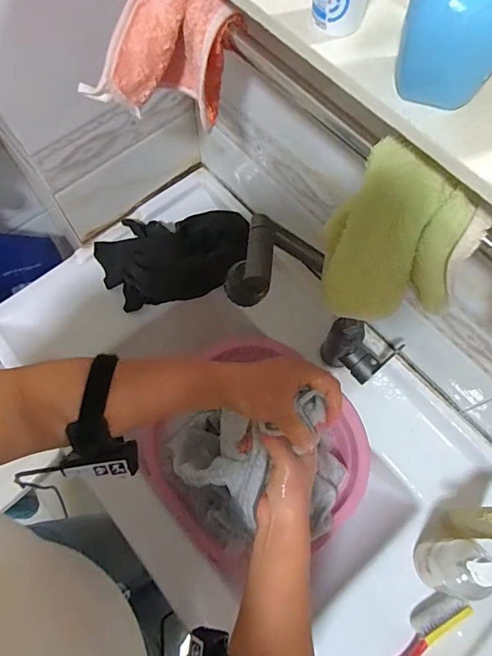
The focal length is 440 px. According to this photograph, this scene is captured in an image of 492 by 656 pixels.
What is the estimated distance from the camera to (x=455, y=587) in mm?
519

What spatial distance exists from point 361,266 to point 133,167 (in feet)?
1.574

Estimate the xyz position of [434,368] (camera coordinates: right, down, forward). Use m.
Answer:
(0.281, 0.060, 0.653)

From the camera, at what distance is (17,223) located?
0.978 meters

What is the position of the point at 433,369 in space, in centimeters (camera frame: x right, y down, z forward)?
(28.0, 6.1, 65.5)

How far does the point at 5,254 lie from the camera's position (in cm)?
88.6

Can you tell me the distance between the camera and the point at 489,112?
28.0 centimetres

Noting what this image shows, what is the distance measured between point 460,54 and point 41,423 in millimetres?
407

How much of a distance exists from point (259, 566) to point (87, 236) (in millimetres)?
593

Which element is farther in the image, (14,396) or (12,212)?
(12,212)

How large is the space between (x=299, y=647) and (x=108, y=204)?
2.181 feet

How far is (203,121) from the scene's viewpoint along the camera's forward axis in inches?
17.84

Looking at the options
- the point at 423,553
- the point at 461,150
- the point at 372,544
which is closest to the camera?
the point at 461,150

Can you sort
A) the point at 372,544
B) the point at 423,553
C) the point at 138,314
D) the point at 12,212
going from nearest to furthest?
the point at 423,553
the point at 372,544
the point at 138,314
the point at 12,212

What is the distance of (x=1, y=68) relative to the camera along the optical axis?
496 millimetres

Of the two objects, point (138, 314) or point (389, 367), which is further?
point (138, 314)

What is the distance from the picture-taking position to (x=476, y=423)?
632mm

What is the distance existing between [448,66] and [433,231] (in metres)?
0.108

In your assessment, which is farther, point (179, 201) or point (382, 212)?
point (179, 201)

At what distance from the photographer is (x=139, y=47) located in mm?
422

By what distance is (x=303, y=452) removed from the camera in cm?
43.8

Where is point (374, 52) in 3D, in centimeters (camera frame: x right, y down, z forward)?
(8.8, -18.9, 30.1)

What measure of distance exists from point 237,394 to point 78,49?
0.445m
